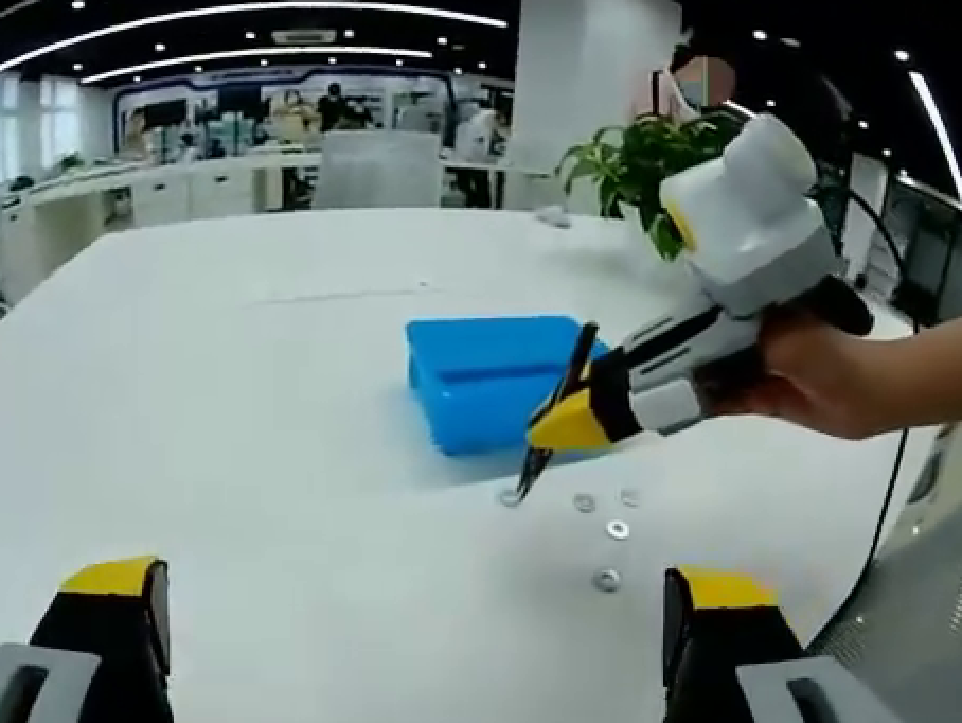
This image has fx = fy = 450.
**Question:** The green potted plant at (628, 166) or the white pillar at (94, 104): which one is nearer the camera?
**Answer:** The green potted plant

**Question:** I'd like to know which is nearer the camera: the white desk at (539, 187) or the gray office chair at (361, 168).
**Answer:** The gray office chair

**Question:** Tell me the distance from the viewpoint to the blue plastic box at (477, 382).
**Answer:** 15.8 inches

